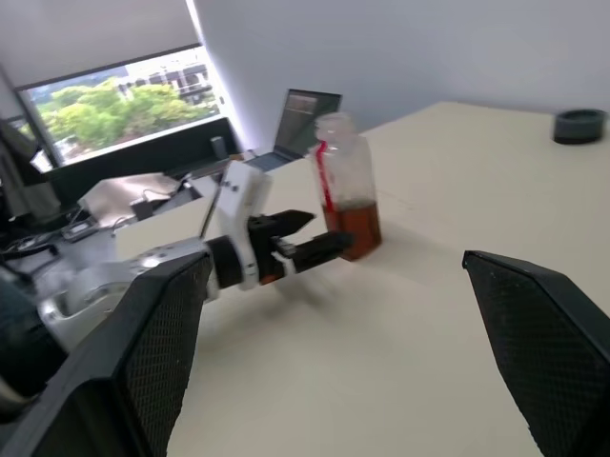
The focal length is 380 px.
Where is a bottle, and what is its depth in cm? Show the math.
Location: (345, 195)
Edge pixels: (331, 113), (363, 256)
Apparent size = sqrt((363 - 331)^2 + (256 - 113)^2) = 147 px
Physical size: about 16.2 cm
Distance from the camera = focal length * physical size / apparent size = 380 * 16.2 / 147 = 41.9 cm
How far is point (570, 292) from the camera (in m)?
0.070
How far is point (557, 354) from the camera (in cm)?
6.6
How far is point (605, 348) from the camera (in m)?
0.058
